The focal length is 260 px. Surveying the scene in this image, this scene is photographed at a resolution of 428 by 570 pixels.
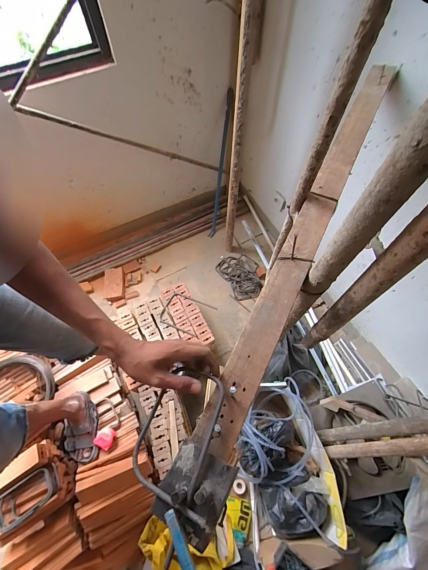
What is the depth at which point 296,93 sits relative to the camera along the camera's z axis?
3.528 feet

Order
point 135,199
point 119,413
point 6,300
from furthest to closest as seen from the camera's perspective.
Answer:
point 135,199, point 119,413, point 6,300

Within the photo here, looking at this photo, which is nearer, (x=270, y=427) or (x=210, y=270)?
(x=270, y=427)

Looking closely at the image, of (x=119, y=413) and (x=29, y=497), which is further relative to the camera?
(x=119, y=413)

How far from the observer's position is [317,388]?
1.223 meters

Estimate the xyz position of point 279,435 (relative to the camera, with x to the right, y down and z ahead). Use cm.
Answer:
(25.4, 58.7, 96.8)

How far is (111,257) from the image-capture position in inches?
61.67

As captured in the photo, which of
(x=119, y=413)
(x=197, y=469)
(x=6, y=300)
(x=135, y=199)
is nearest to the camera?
(x=197, y=469)

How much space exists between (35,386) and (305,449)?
1.087 m

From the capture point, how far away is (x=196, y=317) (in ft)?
3.865

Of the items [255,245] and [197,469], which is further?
[255,245]

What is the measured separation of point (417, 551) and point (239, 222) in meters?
1.582

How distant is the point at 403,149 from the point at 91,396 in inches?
47.65

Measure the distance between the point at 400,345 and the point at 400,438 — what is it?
0.505 metres

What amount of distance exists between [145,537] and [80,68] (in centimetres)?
168.2

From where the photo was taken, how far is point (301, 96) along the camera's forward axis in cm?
106.2

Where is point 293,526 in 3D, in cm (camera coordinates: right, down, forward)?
(28.1, 85.2, 86.0)

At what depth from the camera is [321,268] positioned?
0.404m

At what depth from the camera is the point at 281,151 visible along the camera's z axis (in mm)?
1287

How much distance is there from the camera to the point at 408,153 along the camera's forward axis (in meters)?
0.232

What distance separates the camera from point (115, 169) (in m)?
1.304

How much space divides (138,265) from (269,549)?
149.0 centimetres

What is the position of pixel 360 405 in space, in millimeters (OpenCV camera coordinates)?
(605, 502, 1036)
